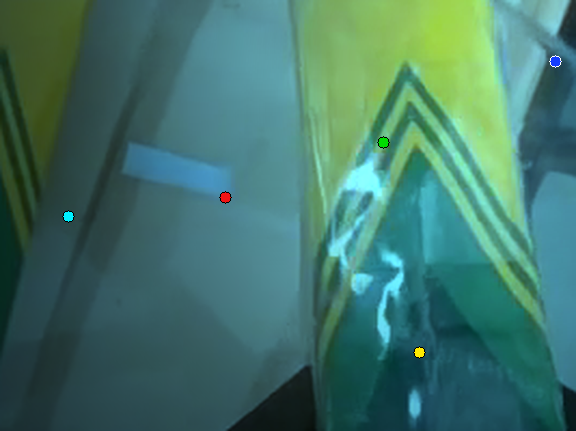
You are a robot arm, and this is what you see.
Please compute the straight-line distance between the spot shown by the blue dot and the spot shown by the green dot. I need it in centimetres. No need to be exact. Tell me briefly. 22 cm
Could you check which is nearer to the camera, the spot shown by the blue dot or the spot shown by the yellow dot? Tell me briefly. That's the spot shown by the yellow dot.
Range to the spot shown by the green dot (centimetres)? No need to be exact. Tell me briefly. The spot shown by the green dot sits about 8 cm away.
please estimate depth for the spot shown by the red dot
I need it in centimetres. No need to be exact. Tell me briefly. It's roughly 23 cm from the lens.
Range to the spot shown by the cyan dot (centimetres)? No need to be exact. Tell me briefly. I'd estimate 21 cm.
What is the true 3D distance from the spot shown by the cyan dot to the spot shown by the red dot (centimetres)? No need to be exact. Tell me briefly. My estimate is 5 cm.
